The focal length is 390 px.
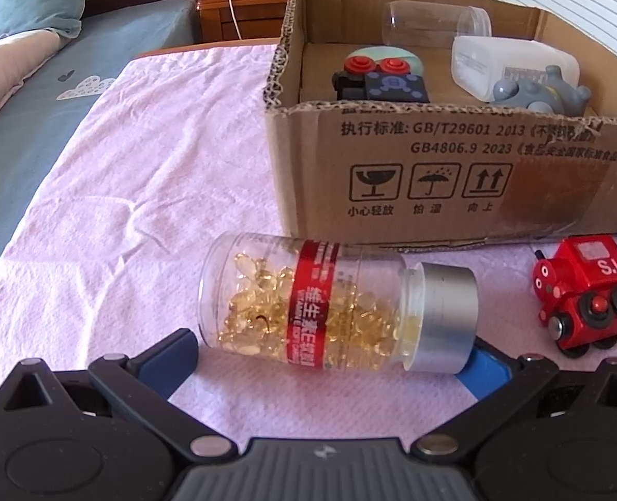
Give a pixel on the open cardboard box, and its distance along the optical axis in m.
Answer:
(484, 173), 0.144 m

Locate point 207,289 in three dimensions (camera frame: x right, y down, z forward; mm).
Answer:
(-34, 13, 125)

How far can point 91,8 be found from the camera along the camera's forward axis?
2.611 feet

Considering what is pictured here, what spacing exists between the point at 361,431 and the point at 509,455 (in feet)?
0.285

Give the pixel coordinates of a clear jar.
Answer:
(432, 24)

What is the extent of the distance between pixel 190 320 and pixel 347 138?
0.100m

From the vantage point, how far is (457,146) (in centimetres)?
13.3

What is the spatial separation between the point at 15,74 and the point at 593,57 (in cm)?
85.6

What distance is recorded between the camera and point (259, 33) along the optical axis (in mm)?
776

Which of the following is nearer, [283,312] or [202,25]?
[283,312]

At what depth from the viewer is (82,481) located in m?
0.045

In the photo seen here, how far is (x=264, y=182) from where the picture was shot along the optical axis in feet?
0.707

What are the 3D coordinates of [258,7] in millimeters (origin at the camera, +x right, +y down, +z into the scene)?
(-116, -534, 724)

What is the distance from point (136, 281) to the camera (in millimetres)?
175

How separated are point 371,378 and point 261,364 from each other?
0.044 meters

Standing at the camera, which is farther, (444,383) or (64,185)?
(64,185)

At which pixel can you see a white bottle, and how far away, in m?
(500, 60), 0.210 m

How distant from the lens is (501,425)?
0.062 meters

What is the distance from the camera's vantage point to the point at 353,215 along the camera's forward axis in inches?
6.34

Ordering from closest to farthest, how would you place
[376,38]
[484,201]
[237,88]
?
[484,201], [237,88], [376,38]
